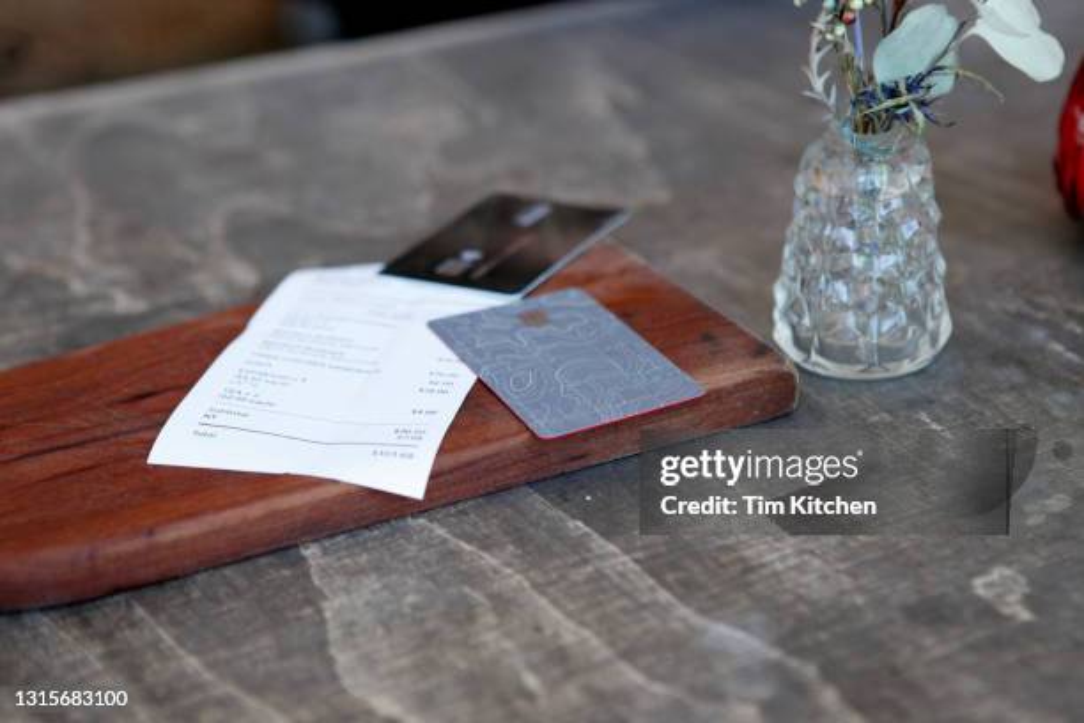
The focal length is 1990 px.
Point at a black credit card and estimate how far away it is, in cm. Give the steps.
Position in the image: (507, 243)
Edge pixels: (383, 272), (627, 217)
Size in the image = sqrt((627 - 383)^2 + (272 - 217)^2) = 250 px
Actual size ≈ 9.1 cm
Depth = focal length * actual size / size in the image = 1990 * 9.1 / 250 = 72.4 cm
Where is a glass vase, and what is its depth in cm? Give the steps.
Position in the image: (863, 259)
Edge pixels: (858, 378), (868, 135)
Size in the image = sqrt((868 - 858)^2 + (378 - 135)^2) = 243 px
Actual size ≈ 7.6 cm
Depth = focal length * actual size / size in the image = 1990 * 7.6 / 243 = 62.2 cm
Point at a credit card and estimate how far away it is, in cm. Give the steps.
Position in the image: (564, 364)
Edge pixels: (429, 325), (698, 396)
Size in the image = sqrt((698 - 429)^2 + (396 - 325)^2) = 278 px
Actual size ≈ 8.7 cm
Depth = focal length * actual size / size in the image = 1990 * 8.7 / 278 = 62.3 cm
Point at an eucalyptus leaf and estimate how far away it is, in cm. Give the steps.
Position in the image: (1026, 50)
Edge pixels: (973, 29), (1061, 66)
Size in the image = sqrt((1061 - 973)^2 + (66 - 29)^2) = 95 px
Actual size ≈ 2.8 cm
Depth = focal length * actual size / size in the image = 1990 * 2.8 / 95 = 58.7 cm
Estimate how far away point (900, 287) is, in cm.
62.1
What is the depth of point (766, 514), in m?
0.58
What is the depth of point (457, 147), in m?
0.88
